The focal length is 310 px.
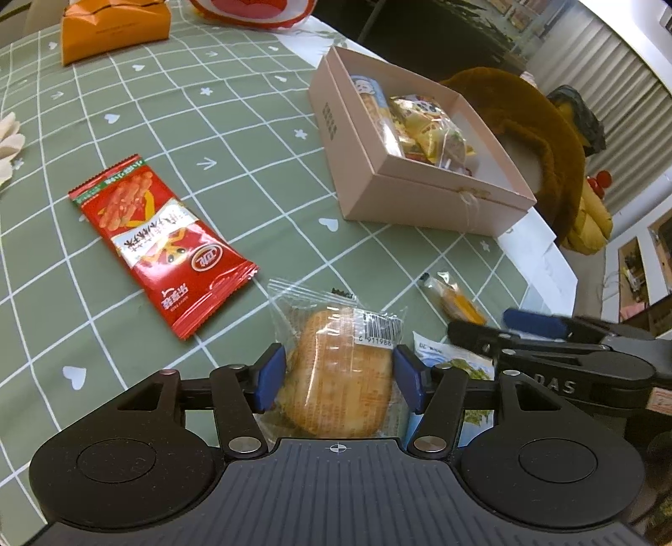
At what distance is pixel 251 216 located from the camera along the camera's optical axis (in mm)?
212

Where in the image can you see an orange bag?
[113,25]

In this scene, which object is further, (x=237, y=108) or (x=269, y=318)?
(x=237, y=108)

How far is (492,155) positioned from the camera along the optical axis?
32.3 centimetres

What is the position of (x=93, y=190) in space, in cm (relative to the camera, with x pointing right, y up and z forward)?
(-16.8, 6.0, 16.2)

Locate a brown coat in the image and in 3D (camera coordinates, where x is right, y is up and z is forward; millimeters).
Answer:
(546,139), at (500, 331, 576)

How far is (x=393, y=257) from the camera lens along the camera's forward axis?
0.243 m

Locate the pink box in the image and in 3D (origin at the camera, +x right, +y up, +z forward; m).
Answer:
[420, 197], at (0.065, 0.063, 0.235)

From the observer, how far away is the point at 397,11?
63.59 inches

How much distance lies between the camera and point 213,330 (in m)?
0.165

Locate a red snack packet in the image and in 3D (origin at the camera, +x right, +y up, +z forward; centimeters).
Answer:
(159,248), at (-10.4, 1.7, 16.2)

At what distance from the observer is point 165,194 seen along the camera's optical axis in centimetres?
18.1

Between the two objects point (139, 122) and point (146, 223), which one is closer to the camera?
point (146, 223)

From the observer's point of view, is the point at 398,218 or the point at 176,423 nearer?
the point at 176,423

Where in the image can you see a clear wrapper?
[342,373]

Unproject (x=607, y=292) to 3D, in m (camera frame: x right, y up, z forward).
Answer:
(2.717, -0.149, 2.290)

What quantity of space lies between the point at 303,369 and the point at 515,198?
256 millimetres

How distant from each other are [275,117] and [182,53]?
0.181m

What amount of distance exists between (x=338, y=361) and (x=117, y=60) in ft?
1.352

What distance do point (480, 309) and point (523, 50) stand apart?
6.979ft

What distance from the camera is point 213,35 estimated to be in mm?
327

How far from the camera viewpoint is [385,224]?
257 millimetres
